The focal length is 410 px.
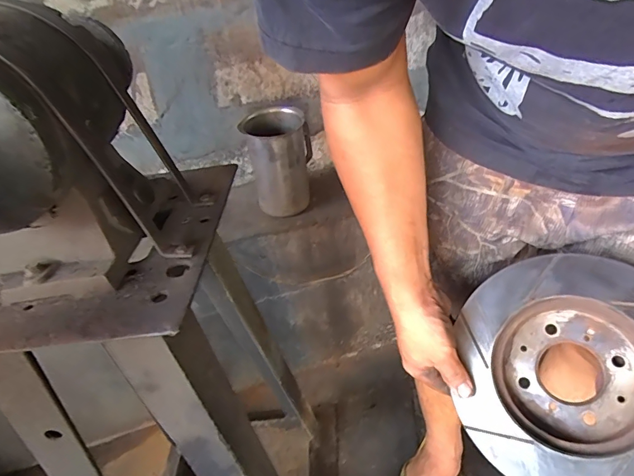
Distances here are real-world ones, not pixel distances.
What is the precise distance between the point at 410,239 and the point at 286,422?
2.445 feet

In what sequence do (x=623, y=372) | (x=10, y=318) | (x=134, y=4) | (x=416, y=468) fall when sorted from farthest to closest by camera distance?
(x=416, y=468)
(x=134, y=4)
(x=623, y=372)
(x=10, y=318)

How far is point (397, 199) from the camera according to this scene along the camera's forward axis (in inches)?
16.85

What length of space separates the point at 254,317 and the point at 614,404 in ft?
1.65

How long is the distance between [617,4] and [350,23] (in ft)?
0.53

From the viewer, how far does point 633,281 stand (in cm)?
41.5

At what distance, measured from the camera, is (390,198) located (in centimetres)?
42.5

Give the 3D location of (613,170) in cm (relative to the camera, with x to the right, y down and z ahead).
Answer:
(30.7, -7.0, 41.0)

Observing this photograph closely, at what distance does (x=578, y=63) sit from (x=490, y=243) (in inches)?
12.62

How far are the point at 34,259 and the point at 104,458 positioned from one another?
919 millimetres

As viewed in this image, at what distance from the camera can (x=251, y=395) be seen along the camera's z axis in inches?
44.32

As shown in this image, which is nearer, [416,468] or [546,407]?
[546,407]

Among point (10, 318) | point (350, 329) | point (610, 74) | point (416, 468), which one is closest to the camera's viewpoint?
point (610, 74)

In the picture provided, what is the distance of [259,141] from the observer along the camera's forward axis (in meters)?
0.78

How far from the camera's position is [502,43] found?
252 millimetres

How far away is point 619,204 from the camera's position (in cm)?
45.1

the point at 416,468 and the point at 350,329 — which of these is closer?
the point at 416,468

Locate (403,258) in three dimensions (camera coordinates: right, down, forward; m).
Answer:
(0.095, 0.022, 0.442)

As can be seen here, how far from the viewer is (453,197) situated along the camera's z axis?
0.52m

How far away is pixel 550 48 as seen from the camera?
0.24 meters

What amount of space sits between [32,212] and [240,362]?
81.8 cm

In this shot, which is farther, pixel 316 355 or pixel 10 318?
pixel 316 355

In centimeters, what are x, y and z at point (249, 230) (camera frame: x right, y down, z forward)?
(-14.5, -1.6, 88.9)
